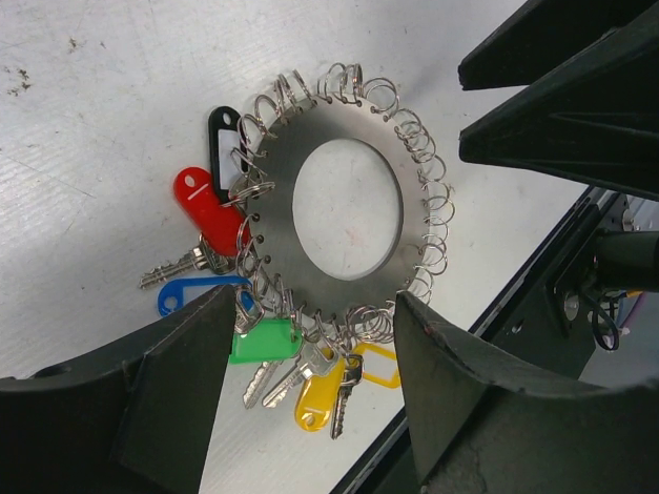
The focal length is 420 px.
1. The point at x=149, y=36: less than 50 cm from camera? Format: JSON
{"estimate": true}
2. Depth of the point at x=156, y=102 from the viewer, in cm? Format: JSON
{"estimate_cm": 19.1}
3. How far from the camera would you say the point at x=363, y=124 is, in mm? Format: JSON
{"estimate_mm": 262}
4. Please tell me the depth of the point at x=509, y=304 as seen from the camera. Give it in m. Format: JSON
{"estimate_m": 0.367}
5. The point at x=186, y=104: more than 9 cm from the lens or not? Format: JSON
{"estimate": true}
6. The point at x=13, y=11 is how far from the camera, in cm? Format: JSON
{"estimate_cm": 16.0}
